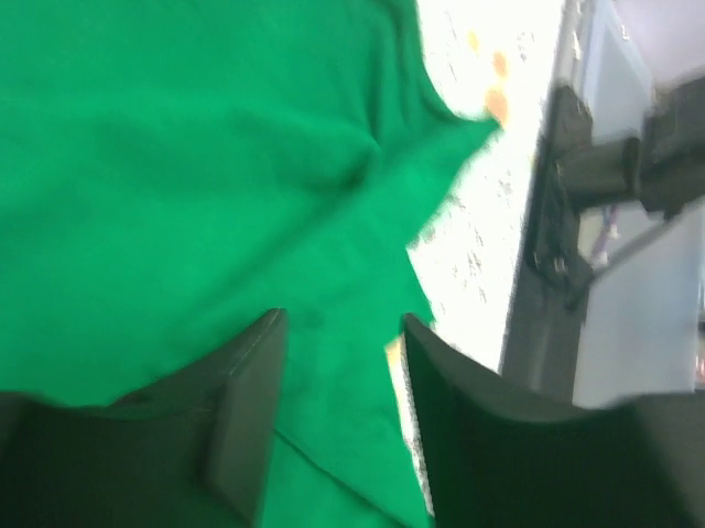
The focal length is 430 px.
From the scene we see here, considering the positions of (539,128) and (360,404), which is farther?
(539,128)

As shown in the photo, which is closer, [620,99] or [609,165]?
[609,165]

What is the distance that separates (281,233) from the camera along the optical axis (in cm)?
21.6

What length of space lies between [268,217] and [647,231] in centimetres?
54.2

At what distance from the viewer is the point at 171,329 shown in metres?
0.181

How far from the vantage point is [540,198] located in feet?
1.243

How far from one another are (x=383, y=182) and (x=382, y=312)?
7.8 cm

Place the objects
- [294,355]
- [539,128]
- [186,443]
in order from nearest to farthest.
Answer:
1. [186,443]
2. [294,355]
3. [539,128]

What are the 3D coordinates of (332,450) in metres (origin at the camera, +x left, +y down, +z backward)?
(0.006, 0.096, -0.226)

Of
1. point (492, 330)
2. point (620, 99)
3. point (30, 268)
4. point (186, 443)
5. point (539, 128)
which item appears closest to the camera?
point (186, 443)

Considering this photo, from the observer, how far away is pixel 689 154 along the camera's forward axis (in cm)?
29.7

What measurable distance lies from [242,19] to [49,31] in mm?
85

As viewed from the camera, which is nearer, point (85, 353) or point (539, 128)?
point (85, 353)

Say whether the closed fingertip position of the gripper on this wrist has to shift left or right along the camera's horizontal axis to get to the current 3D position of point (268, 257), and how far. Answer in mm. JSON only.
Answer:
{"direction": "left", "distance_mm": 35}

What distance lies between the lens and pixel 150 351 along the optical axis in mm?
175

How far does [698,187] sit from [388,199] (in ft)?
0.812

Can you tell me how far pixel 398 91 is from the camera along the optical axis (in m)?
0.273

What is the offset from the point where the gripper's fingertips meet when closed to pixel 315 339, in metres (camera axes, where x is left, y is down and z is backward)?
(0.013, 0.019, -0.074)

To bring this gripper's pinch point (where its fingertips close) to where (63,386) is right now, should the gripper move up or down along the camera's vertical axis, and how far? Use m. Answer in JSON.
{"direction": "down", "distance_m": 0.026}

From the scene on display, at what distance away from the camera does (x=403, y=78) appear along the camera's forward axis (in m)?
0.276

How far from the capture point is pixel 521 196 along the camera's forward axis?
14.35 inches

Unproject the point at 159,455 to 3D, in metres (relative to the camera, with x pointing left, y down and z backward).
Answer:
(0.023, 0.023, -0.052)

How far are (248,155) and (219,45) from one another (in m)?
0.052

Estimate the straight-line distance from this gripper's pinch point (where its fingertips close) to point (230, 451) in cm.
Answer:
7.1

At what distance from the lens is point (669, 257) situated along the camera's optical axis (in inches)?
23.59

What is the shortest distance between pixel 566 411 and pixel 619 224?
1.687 feet

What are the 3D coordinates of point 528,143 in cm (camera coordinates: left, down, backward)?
(-16.2, -11.0, -37.8)
